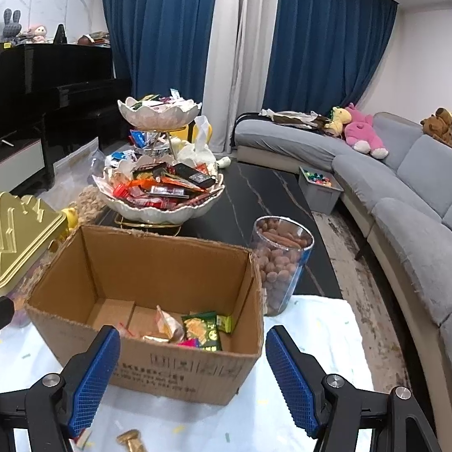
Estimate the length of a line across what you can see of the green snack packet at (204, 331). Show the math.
Real size ≈ 4.5 cm
Opposite edges: (186, 335), (217, 330)
Apparent size = sqrt((217 - 186)^2 + (335 - 330)^2) = 31 px
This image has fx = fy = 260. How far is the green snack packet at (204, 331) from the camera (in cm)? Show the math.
Distance = focal length * real size / apparent size = 260 * 4.5 / 31 = 37.7 cm
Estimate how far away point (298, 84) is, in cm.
193.3
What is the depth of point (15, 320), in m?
0.343
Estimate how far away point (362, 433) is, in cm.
24.8
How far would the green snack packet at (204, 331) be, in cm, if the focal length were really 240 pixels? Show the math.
Distance = focal length * real size / apparent size = 240 * 4.5 / 31 = 34.8 cm
